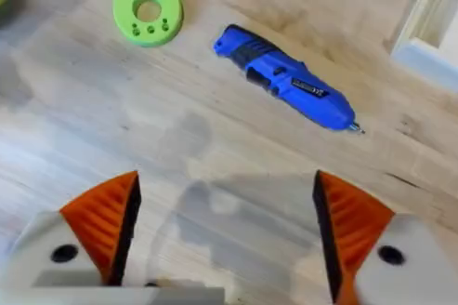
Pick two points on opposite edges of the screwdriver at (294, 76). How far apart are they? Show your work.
Actual size ~ 5.5 cm
Opposite edges: (280, 100), (304, 63)
Size in pixels = sqrt((304 - 280)**2 + (100 - 63)**2) = 44 px
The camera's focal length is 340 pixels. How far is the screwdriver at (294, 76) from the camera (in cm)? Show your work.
Distance from the camera = focal length * actual size / size in pixels = 340 * 5.5 / 44 = 42.5 cm
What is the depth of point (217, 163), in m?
0.463
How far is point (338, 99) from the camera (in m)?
0.429
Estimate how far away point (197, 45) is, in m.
0.465
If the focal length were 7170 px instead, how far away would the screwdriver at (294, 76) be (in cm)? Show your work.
Distance from the camera = focal length * actual size / size in pixels = 7170 * 5.5 / 44 = 896.2 cm
